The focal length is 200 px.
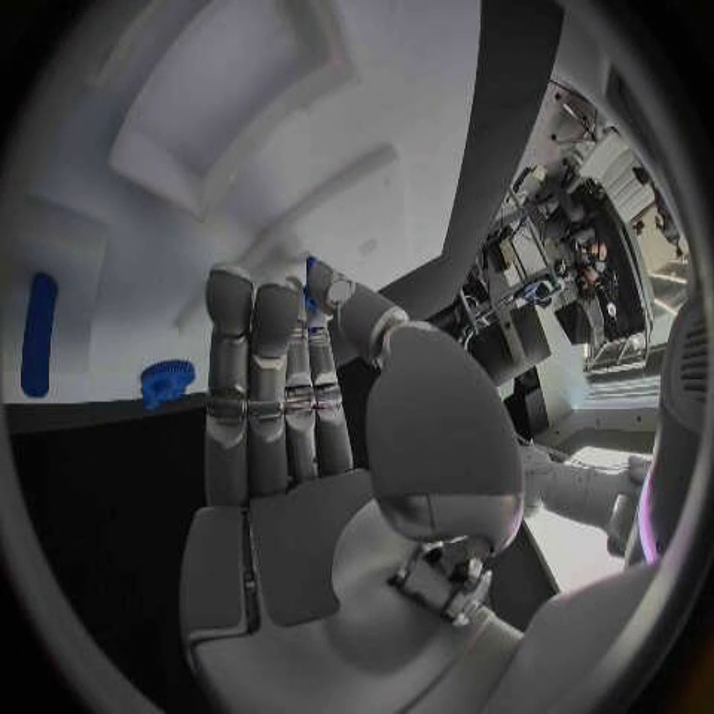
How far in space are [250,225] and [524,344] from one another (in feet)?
4.362

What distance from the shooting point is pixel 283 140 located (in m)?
0.062

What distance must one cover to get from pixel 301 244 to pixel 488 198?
0.190 meters

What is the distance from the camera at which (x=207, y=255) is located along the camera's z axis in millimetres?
92

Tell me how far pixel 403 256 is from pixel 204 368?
0.257 metres

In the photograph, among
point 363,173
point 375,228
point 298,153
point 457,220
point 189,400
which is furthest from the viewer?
point 189,400

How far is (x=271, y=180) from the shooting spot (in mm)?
75

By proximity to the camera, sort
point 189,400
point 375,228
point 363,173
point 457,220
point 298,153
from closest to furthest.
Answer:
point 298,153 < point 363,173 < point 375,228 < point 457,220 < point 189,400

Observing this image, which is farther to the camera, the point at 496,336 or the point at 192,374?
the point at 496,336

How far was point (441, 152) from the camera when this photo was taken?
0.094 meters

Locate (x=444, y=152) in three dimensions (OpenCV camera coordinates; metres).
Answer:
(0.059, -0.105, 0.094)

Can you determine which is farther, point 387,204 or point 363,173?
point 387,204

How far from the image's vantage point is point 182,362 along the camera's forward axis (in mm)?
164

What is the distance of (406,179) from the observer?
0.108 meters

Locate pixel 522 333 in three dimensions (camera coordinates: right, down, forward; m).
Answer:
(0.995, -0.106, 0.908)

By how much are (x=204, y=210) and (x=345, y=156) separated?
0.073 metres

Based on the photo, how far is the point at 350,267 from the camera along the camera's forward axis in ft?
0.569

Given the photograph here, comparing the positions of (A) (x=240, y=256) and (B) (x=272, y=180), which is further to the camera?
(A) (x=240, y=256)

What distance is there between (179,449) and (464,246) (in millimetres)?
847

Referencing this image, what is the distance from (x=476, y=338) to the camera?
1.062 metres

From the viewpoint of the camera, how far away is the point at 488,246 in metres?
0.974

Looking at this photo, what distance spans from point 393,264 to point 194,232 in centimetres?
18.2

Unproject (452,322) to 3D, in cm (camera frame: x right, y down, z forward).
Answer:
(76.2, -20.9, 138.3)
